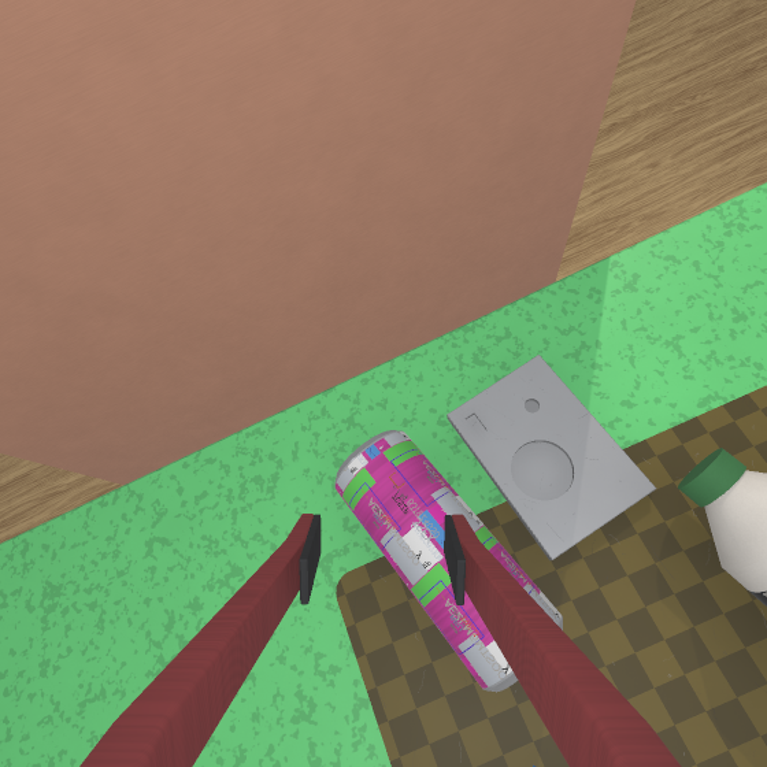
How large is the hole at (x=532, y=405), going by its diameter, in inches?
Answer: 0.4 inches.
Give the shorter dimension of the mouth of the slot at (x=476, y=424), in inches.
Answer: 0.3 inches.
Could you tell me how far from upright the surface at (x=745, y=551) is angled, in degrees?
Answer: 24°.
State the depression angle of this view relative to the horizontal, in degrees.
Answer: 66°.
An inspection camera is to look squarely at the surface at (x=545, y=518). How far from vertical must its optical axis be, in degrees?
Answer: 0°.
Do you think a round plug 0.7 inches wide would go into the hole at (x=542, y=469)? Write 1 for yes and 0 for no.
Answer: 1
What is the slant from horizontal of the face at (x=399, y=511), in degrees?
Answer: 10°.
